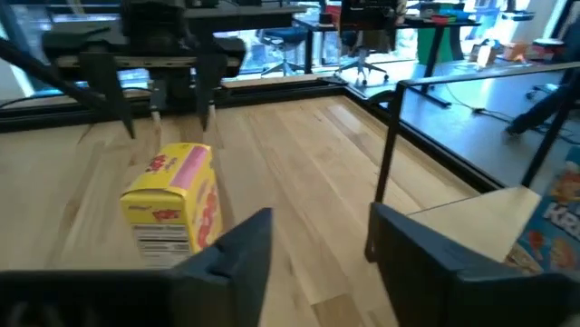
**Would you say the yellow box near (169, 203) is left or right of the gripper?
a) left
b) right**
a

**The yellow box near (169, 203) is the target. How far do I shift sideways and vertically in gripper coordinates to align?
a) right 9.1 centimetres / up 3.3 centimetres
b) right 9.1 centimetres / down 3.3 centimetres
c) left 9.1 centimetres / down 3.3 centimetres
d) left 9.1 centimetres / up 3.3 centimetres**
c

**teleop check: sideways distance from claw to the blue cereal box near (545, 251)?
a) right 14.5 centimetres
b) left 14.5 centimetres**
a

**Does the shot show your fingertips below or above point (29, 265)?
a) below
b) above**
b

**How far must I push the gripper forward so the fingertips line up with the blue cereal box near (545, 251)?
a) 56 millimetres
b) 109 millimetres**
a

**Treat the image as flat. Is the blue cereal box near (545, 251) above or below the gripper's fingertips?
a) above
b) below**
b

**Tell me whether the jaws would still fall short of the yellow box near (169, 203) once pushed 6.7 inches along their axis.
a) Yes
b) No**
b

